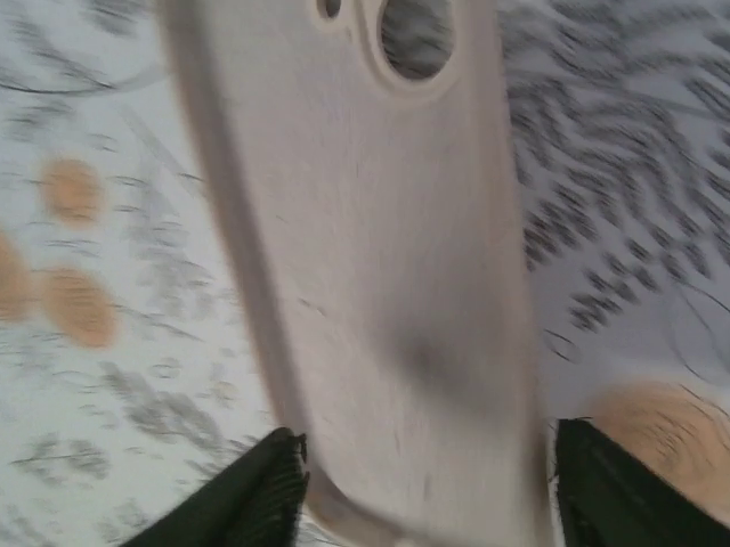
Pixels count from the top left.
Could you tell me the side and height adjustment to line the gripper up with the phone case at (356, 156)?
18 millimeters left, then 49 millimeters up
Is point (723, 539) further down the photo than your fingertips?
yes
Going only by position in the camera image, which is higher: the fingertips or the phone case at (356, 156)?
the phone case at (356, 156)
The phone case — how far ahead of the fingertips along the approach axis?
40 millimeters
